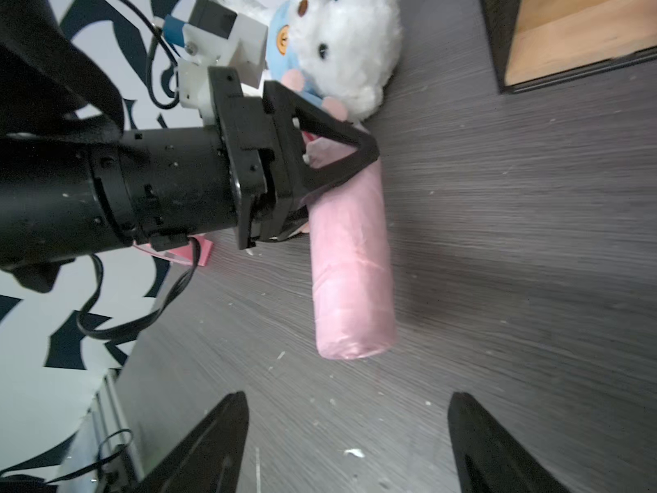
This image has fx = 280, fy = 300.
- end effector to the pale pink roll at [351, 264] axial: 3 inches
